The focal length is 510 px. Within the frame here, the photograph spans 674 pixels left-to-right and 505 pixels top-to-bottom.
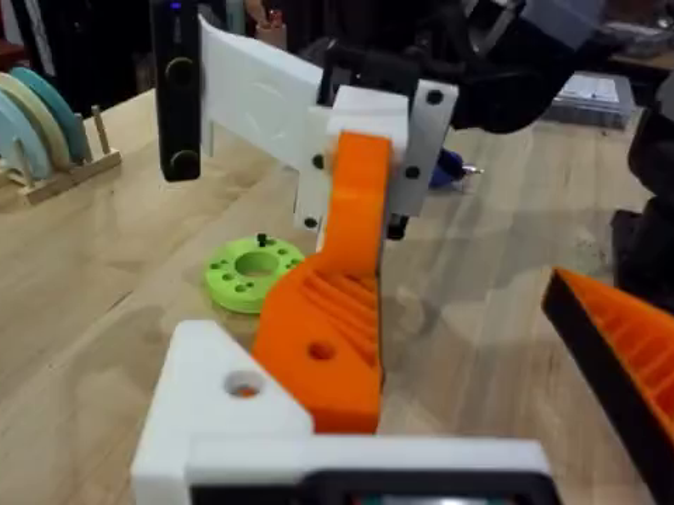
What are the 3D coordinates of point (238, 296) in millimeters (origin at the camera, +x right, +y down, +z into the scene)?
(-79, 35, 404)

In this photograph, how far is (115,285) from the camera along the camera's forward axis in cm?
43.7

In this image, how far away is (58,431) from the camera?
31.9cm

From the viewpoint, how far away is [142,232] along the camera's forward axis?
50.5 centimetres

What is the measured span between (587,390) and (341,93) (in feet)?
0.935

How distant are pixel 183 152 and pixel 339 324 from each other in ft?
0.737

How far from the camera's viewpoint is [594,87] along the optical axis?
2.773 ft

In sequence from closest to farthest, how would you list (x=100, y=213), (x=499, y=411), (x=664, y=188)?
(x=499, y=411) < (x=664, y=188) < (x=100, y=213)

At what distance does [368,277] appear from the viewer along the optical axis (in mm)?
179

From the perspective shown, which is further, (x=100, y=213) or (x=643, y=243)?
(x=100, y=213)

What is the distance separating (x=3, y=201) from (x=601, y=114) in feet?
2.634

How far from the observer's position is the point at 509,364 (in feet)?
1.280

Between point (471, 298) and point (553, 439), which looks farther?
point (471, 298)

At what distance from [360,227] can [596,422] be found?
269 millimetres

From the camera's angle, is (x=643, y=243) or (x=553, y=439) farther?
(x=643, y=243)

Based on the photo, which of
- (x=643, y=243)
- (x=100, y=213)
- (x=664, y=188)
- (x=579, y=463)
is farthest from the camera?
(x=100, y=213)

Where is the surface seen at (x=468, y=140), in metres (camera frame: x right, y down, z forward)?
(0.183, -0.156, 0.726)

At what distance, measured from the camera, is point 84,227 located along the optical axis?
507 mm

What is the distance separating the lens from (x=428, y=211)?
56.4cm

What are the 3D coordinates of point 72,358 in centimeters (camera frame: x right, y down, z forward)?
(-19.6, 7.8, 36.9)

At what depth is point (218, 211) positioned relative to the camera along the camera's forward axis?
1.783 ft

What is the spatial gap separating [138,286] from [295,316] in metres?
0.321

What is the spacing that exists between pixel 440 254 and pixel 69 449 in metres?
0.348
